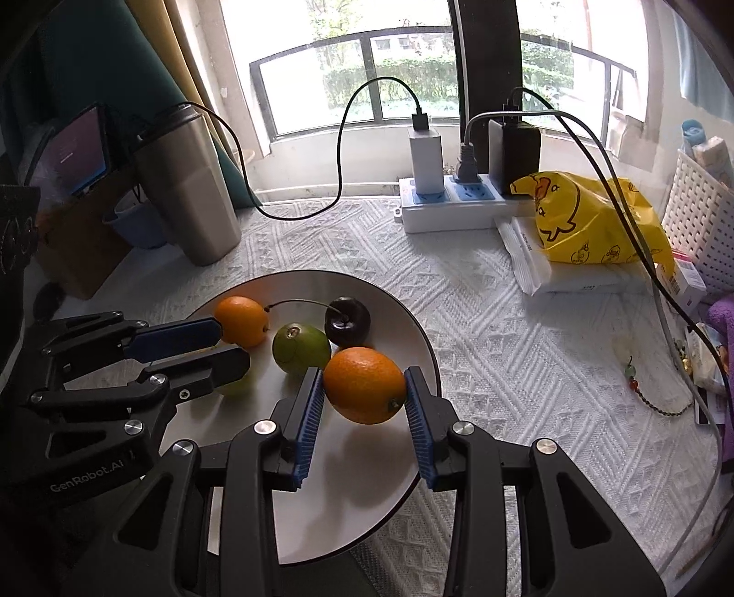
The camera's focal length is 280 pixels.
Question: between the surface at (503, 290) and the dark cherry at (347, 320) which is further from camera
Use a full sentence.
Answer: In this photo, of the surface at (503, 290) and the dark cherry at (347, 320), the more distant one is the surface at (503, 290).

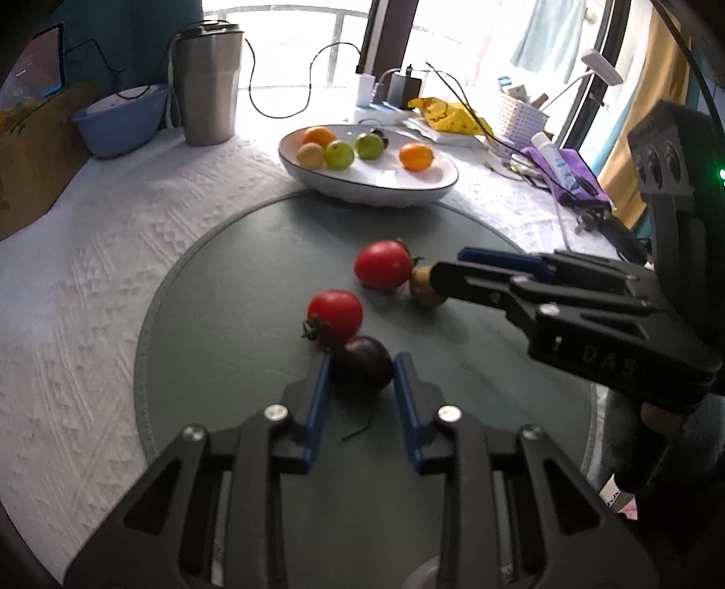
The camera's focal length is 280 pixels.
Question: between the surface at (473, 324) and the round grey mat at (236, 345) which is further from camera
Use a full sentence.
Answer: In this photo, of the surface at (473, 324) and the round grey mat at (236, 345), the more distant one is the surface at (473, 324).

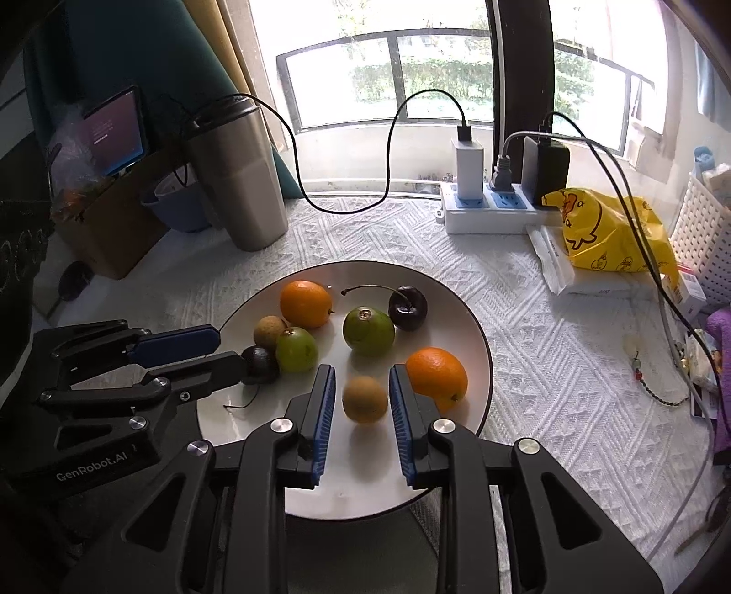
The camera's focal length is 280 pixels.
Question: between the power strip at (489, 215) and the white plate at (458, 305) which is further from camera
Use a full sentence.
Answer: In this photo, of the power strip at (489, 215) and the white plate at (458, 305), the more distant one is the power strip.

